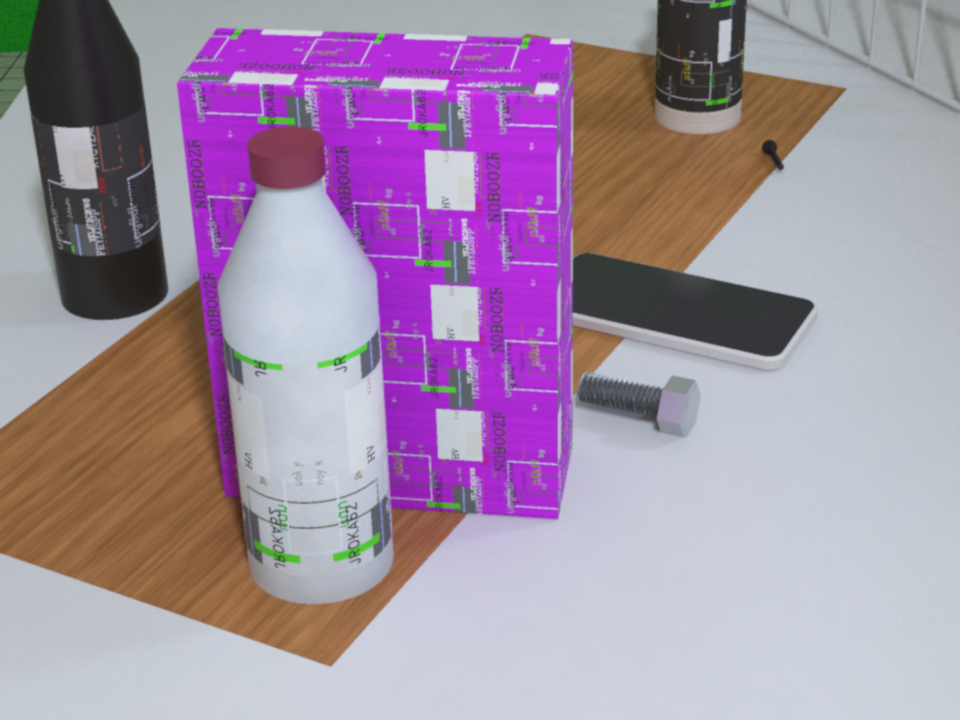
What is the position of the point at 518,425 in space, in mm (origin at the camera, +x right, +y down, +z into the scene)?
(17, 29, 832)

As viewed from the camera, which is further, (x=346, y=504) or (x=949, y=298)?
(x=949, y=298)

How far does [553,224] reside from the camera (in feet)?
2.551

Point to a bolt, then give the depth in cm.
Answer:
(771,150), 117.5 cm

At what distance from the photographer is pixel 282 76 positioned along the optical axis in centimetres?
77.1

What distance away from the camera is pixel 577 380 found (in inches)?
37.78

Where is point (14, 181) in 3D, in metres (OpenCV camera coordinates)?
(-0.294, -0.113, 1.180)

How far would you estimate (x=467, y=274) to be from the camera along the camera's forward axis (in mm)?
796

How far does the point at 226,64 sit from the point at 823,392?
0.352m

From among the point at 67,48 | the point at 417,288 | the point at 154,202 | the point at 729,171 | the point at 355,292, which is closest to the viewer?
the point at 355,292

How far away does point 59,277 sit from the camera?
1.028m

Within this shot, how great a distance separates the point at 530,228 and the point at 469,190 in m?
0.030

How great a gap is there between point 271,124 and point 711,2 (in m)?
0.475

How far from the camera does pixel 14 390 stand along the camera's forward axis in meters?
0.965

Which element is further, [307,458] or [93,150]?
[93,150]

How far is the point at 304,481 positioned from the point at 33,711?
143mm

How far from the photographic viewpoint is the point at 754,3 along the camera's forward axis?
1398 mm

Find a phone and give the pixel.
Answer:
[688,312]

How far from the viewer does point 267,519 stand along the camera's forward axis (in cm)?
79.2
